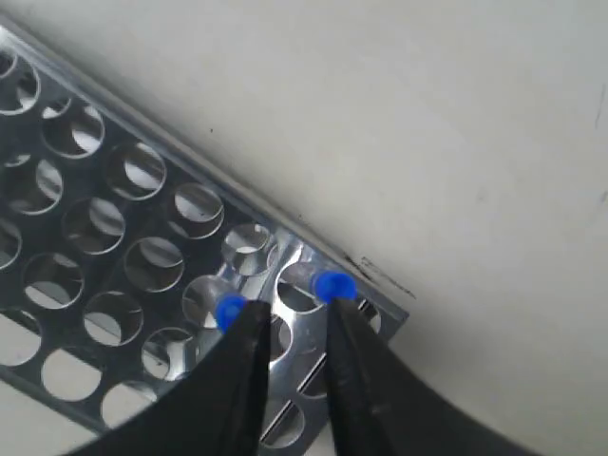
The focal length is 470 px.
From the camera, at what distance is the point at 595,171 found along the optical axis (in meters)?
0.292

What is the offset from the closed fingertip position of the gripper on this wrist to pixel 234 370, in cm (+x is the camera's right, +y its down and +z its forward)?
(-1.3, -0.1, -3.0)

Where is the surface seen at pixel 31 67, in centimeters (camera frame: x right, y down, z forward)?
(-9.2, -4.8, 16.1)

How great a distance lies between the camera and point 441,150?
276 millimetres

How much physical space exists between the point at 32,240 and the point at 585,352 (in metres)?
0.321

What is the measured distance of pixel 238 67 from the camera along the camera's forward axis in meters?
0.253

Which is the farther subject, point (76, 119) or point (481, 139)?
point (481, 139)

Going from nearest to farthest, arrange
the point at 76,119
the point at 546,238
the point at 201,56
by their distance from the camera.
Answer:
the point at 76,119, the point at 201,56, the point at 546,238

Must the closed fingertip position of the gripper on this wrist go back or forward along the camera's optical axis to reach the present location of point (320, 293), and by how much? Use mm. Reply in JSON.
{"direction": "forward", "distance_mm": 33}

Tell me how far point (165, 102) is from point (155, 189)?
0.305 feet

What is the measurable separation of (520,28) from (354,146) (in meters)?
0.120

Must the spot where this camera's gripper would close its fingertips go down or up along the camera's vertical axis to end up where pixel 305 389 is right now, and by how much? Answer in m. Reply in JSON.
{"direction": "down", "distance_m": 0.040}

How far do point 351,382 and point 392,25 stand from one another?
0.729 feet

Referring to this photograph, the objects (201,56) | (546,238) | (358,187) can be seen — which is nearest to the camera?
(201,56)

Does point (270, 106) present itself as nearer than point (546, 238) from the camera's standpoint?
Yes

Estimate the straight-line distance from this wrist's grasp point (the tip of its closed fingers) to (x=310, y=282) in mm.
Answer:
61

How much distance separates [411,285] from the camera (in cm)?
28.2

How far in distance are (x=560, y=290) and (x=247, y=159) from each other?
0.694ft

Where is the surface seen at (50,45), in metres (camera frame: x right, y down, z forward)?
(-0.127, -0.082, 0.238)

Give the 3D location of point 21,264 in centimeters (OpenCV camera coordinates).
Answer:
(-10.0, 2.0, 16.8)

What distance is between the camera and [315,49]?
0.848 ft

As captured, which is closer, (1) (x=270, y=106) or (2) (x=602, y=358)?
(1) (x=270, y=106)

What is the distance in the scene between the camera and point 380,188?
272 millimetres

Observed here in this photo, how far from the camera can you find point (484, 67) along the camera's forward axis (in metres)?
0.275

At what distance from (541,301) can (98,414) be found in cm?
25.6

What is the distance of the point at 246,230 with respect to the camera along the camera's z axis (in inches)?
7.08

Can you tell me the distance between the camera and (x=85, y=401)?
0.576ft
